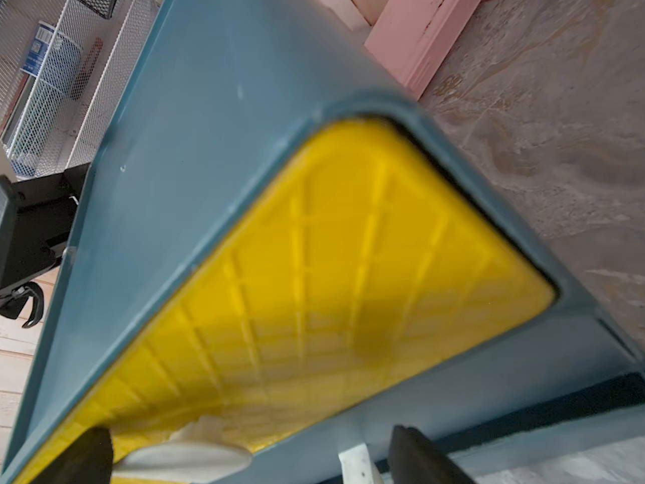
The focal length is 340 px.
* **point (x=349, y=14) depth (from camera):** 48.0 cm
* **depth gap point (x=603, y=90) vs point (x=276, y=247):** 19.2 cm
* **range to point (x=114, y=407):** 7.6 cm
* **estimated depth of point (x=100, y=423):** 8.0 cm
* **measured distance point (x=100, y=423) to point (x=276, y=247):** 7.3 cm
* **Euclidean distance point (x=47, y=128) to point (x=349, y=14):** 45.8 cm
